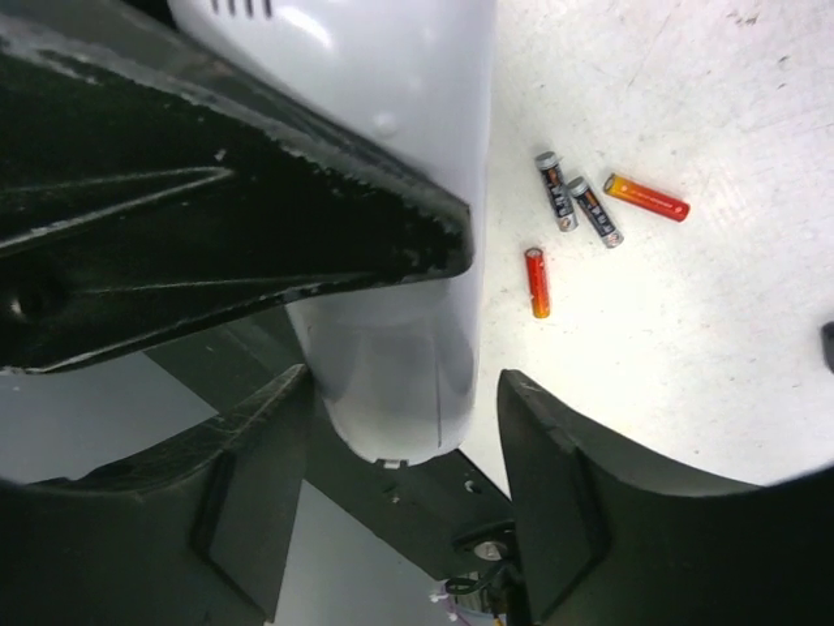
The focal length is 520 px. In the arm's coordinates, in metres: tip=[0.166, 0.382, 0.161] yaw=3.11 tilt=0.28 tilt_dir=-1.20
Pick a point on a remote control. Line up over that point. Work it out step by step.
Remote control: pixel (392, 344)
Spot straight below the gripper: (404, 375)
Gap right in the picture ≈ 0.001 m
Gap up in the picture ≈ 0.033 m
Picture right, in the arm's axes = (cos(yaw), sin(yaw)) = (cos(3.11), sin(3.11)) = (-1.000, 0.032)
Picture up, in the arm's axes = (-sin(yaw), cos(yaw)) = (-0.032, -1.000)
Move = gap right × picture right + gap up × picture up = 0.001 × (-1.000, 0.032) + 0.033 × (-0.032, -1.000) = (-0.002, -0.033) m
New position = tip + move = (0.166, 0.382) + (-0.002, -0.033) = (0.164, 0.349) m
Distance to move = √((-0.002)² + (-0.033)²) = 0.033 m
Lined up to begin with (within 0.02 m)? 0.033 ≥ 0.02, so no
